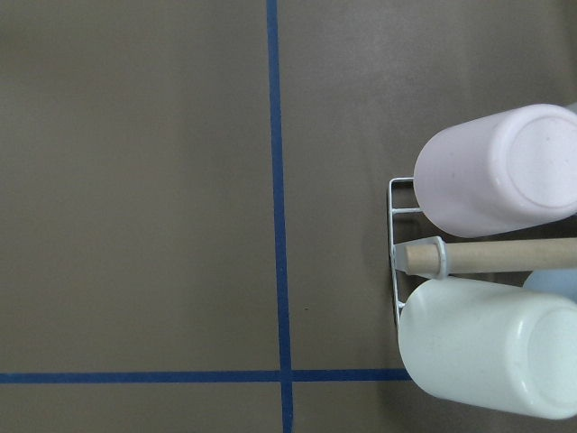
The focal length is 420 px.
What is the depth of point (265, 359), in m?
0.366
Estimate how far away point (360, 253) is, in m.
0.362
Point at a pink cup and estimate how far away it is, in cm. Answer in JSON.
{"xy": [505, 172], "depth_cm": 19.9}
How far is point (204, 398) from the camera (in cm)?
37.1
